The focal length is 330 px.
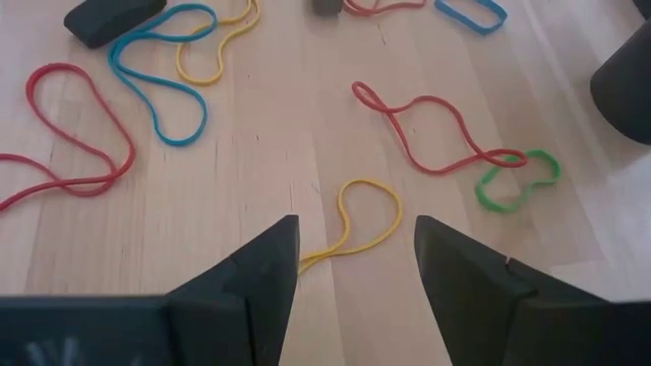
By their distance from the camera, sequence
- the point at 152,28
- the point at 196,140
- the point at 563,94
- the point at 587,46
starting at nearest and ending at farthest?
1. the point at 196,140
2. the point at 152,28
3. the point at 563,94
4. the point at 587,46

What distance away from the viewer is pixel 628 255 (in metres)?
0.23

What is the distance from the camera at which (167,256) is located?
163mm

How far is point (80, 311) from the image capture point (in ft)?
0.11

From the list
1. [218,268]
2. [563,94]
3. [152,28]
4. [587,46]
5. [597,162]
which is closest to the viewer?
[218,268]

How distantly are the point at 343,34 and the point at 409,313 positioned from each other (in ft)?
0.65

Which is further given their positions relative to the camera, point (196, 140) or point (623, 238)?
point (623, 238)

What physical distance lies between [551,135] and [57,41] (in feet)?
1.13

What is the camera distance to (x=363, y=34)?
0.25 metres

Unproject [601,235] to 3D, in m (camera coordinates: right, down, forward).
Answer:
(0.192, 0.037, 0.227)

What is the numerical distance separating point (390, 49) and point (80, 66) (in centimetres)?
20.6

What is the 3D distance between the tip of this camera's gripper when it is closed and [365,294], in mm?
80

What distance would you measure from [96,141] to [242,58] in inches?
3.99

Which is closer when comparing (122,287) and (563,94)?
(122,287)

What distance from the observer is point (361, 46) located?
0.816 feet

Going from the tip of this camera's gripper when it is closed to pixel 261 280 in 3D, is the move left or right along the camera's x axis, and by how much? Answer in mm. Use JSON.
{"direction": "left", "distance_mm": 24}

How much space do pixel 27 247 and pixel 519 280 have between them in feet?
0.64

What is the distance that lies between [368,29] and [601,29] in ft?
0.84

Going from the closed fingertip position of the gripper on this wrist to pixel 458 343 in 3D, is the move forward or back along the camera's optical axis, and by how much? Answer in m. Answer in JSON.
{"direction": "back", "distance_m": 0.030}

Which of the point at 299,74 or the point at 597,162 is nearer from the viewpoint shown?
the point at 299,74

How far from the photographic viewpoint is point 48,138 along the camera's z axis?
0.565 ft

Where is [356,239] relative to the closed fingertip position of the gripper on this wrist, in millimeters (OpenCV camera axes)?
(7, 14, 79)

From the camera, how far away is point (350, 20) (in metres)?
0.26

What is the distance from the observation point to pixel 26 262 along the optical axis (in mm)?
149

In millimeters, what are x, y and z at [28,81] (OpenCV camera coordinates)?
(-163, -55, 180)

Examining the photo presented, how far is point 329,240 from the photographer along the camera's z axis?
18.4cm

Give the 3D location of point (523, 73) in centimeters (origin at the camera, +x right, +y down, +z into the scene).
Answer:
(16.8, -9.2, 27.7)
